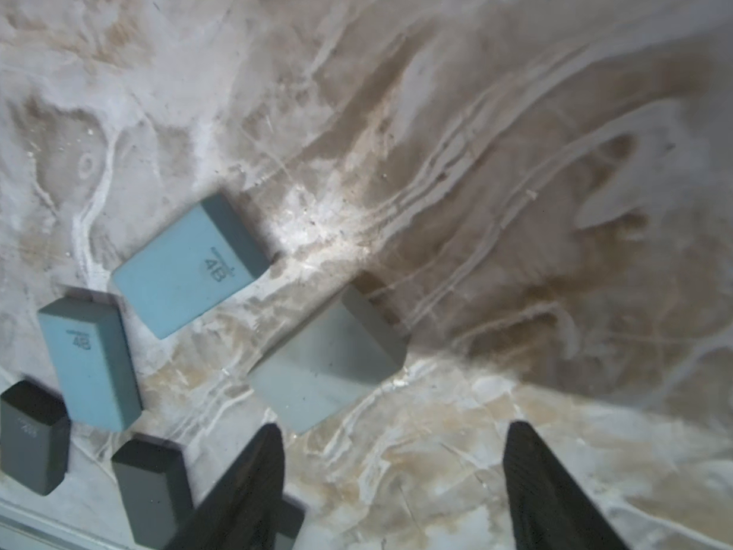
Question: If the camera rolled a full turn around its lens axis, which side of the image would the dark grey eraser near (34, 415) be on, right or left?
Answer: left

Question: To crop away whatever lies beyond the dark grey eraser near (34, 415), on the side opposite the pale grey eraser near (343, 354), which edge of the image would you trim, right or left?
Answer: left

